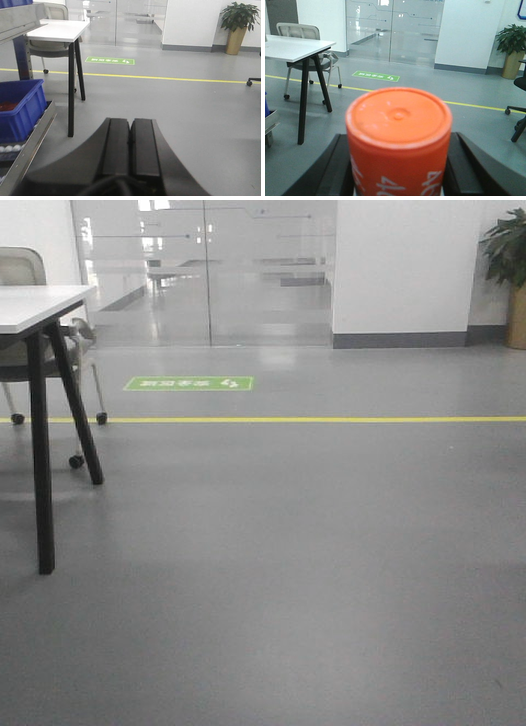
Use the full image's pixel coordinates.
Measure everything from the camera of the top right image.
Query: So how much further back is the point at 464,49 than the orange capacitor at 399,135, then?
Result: Around 142 in.
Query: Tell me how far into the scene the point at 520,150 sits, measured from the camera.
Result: Around 70 in.
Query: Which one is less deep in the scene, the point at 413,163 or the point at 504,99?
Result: The point at 413,163.
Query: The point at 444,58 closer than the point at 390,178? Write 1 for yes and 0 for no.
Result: 0
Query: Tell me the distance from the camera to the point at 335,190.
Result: Around 3 in.
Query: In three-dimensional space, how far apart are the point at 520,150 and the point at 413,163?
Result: Around 82 in.
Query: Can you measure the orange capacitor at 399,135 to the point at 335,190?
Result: Around 1 in.
